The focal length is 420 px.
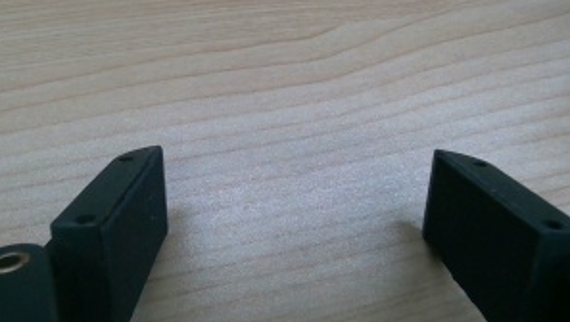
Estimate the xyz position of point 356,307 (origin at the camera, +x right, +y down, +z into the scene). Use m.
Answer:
(0.017, 0.035, 0.100)

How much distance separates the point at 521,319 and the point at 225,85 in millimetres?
94

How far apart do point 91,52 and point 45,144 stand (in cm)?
3.5

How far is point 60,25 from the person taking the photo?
0.134m

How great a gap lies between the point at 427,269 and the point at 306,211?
0.033m

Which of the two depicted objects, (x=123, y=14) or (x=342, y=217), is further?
(x=123, y=14)

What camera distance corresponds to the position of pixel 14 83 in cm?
12.2

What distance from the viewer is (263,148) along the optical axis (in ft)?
0.388

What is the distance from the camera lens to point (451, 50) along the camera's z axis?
0.461 feet

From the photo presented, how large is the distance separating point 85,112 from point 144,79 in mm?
20

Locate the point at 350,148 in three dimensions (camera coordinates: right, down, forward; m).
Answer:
(0.018, -0.004, 0.120)

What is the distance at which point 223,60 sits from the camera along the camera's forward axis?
13.2 cm

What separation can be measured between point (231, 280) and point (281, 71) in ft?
0.217

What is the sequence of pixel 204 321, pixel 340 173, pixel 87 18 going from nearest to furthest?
pixel 204 321, pixel 340 173, pixel 87 18

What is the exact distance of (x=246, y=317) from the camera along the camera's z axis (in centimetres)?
9.7

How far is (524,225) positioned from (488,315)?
0.064ft

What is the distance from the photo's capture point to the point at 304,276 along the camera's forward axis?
102 millimetres

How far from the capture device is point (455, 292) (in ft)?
0.342

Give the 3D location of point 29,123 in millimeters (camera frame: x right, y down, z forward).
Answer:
(-75, -11, 116)

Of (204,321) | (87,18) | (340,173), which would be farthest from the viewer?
(87,18)

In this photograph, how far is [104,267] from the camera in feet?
0.207

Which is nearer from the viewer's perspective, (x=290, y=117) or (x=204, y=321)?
(x=204, y=321)
